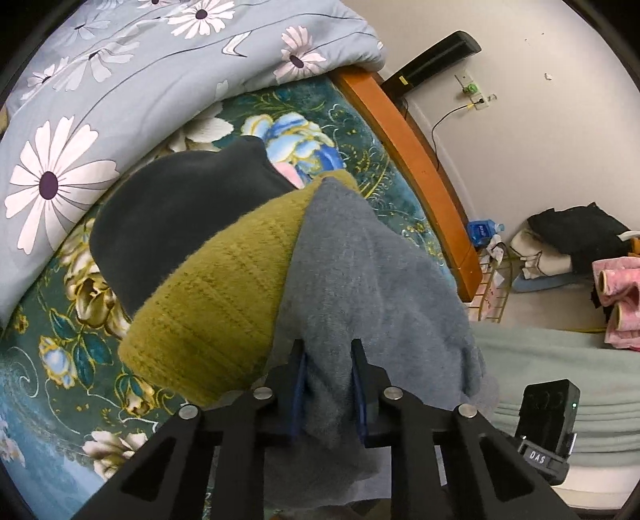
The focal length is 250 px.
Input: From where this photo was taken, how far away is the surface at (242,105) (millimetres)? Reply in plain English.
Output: From the viewpoint of this photo, the surface at (242,105) is 304 millimetres away.
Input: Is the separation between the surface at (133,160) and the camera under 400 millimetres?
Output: Yes.
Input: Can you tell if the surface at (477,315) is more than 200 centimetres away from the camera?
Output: No.
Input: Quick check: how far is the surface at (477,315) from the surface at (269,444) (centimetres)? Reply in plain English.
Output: The straight-line distance between the surface at (477,315) and the surface at (269,444) is 127.8 centimetres.
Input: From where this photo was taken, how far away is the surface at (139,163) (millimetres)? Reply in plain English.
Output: The distance from the camera to the surface at (139,163) is 237 millimetres.
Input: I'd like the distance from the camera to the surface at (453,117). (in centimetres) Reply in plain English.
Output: Measured from the camera, the surface at (453,117) is 100.4 centimetres away.
